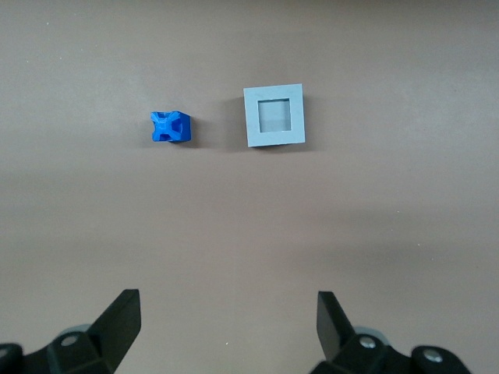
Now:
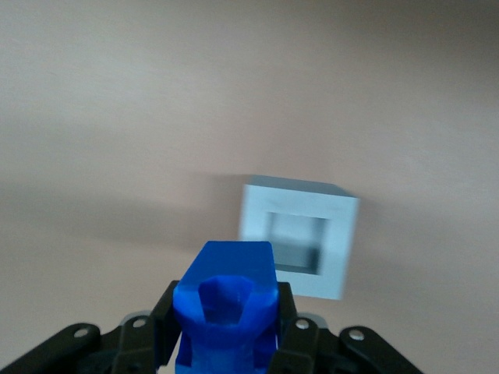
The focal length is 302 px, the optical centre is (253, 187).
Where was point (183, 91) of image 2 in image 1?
[197, 55]
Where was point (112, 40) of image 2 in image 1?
[151, 35]
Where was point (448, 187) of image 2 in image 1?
[363, 79]
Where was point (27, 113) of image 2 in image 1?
[111, 88]
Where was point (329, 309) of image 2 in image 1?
[310, 169]
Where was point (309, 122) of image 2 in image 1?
[273, 58]
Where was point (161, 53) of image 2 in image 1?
[180, 36]
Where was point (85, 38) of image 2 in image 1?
[136, 37]
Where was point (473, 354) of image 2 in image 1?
[404, 180]
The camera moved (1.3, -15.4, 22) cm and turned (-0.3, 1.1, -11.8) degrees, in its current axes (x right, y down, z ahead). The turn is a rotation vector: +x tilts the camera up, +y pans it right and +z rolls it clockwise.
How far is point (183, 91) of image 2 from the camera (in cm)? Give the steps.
Same point in image 1: (197, 55)
Lens distortion: small
Corrected for the turn = (197, 55) rotated by (0.3, -1.1, 11.8) degrees = (219, 43)
Shift in y = 43 - 91 = -48 px
Pixels from centre = 43 - 187 = -144 px
Depth = (focal length * move down - pixels from centre * move ahead) / shift = (302 * (-15.4) - (-144) * 22) / (-48) = (-4650.8 - (-3168)) / (-48) = -1482.8 / (-48) = 30.9 cm
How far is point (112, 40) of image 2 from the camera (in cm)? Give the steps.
Same point in image 1: (151, 35)
Lens distortion: small
Corrected for the turn = (151, 35) rotated by (0.3, -1.1, 11.8) degrees = (178, 14)
Shift in x = 178 - 112 = 66 px
Pixels from centre = 178 - 253 = -75 px
Depth = (focal length * move right - pixels from centre * move ahead) / shift = (302 * 1.3 - (-75) * 22) / 66 = (392.6 - (-1650)) / 66 = 2042.6 / 66 = 30.9 cm
